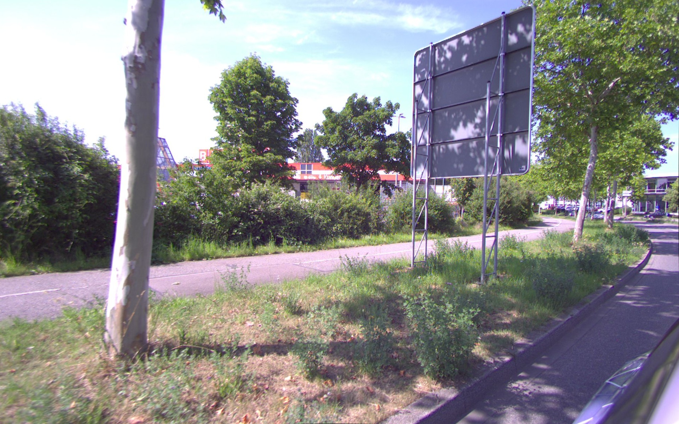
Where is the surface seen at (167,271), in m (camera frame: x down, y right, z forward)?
(1.30, -3.55, 7.43)

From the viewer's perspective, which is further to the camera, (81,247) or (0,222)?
(81,247)

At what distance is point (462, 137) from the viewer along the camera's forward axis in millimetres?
7814

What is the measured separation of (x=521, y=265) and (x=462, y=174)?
2497mm

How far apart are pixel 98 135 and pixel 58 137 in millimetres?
840

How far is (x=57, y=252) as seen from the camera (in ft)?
26.7

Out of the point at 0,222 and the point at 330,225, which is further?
the point at 330,225

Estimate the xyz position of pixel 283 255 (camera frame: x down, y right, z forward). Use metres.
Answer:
(1.34, -1.52, 10.36)

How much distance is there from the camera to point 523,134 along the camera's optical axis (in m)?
6.80

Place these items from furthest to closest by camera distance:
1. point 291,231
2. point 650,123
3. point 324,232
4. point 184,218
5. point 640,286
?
point 650,123 → point 324,232 → point 291,231 → point 184,218 → point 640,286

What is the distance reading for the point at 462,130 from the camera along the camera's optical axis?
25.8 feet

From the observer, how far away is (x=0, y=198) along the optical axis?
7.53 m

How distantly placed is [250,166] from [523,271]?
44.4 feet

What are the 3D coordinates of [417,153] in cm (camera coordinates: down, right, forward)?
(-121, 191, 815)

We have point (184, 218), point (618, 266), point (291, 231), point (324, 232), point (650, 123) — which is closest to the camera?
point (618, 266)

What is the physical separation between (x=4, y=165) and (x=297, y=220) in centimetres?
756

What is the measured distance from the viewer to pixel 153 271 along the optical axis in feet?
24.2

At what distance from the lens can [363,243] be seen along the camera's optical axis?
13544 mm

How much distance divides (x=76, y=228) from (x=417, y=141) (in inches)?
335

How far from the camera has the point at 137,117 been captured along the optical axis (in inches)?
111

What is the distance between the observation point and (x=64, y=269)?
7387 mm

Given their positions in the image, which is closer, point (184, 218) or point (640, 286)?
point (640, 286)

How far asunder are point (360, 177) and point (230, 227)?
13741 mm
